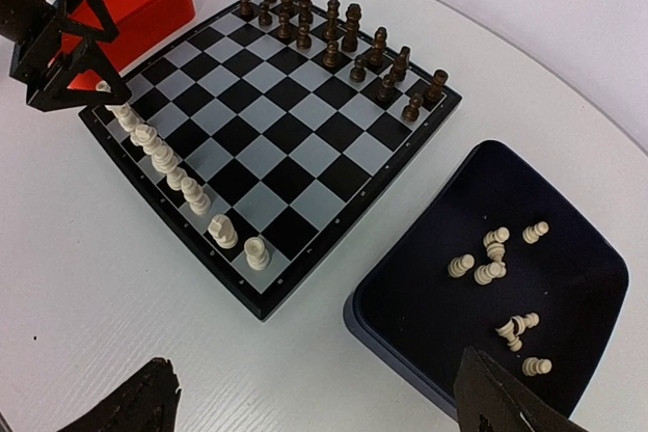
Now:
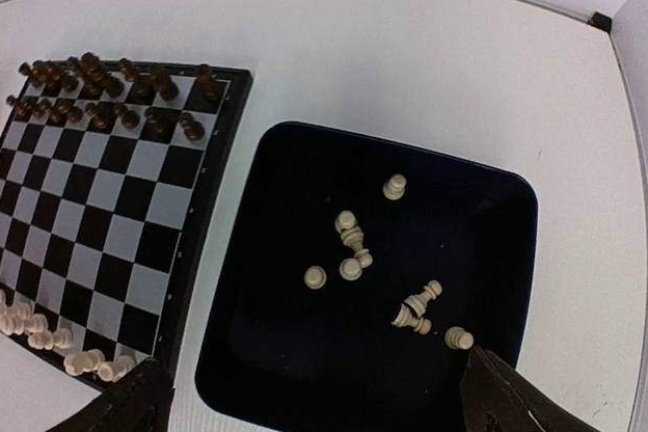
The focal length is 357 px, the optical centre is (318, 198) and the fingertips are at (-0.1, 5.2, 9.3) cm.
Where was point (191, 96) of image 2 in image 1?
[413, 87]
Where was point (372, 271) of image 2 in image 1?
[496, 284]
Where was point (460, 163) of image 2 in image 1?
[591, 233]
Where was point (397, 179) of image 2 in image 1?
[544, 224]
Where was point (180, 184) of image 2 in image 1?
[384, 143]
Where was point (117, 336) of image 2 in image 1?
[264, 229]
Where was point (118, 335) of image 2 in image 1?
[265, 229]
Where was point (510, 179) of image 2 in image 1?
[615, 261]
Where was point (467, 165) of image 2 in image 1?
[594, 237]
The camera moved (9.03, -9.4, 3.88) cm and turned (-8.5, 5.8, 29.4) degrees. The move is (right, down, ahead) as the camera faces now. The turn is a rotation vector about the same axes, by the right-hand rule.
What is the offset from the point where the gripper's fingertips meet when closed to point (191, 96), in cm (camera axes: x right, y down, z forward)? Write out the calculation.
Match in image 1: (413, 87)
Lens distortion: too large to triangulate
Depth by eye ~ 27.7 cm
Right of the camera ~ -10.6 cm
Down from the camera ~ -8.6 cm
Offset = (right, down, depth) - fingertips = (-10.6, -8.6, 27.7) - (-0.1, 5.2, 9.3) = (-10.5, -13.8, 18.4) cm
Between the fingers? no
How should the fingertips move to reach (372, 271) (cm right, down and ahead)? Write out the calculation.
Match in image 1: (496, 284)
Lens distortion: large, but it has little effect on this depth
Without the rotation = (496, 284) rotated by (8.5, -5.8, -29.4) degrees = (458, 145)
Shift in y = 145 - 271 = -126 px
Pixels from centre = 145 - 198 = -53 px
Depth = (focal length * move down - pixels from centre * move ahead) / shift = (357 * (-9.4) - (-53) * 3.88) / (-126) = (-3355.8 - (-205.64)) / (-126) = -3150.16 / (-126) = 25.0 cm
Right of the camera = (x - centre x) * depth / focal length = (372 - 318) * 25.0 / 357 = 3.8 cm
Down from the camera = (y - centre y) * depth / focal length = (271 - 198) * 25.0 / 357 = 5.1 cm
Offset = (right, down, depth) - fingertips = (3.8, 5.1, 25.0) - (-0.1, 5.2, 9.3) = (3.9, -0.1, 15.7) cm
Between the fingers? no
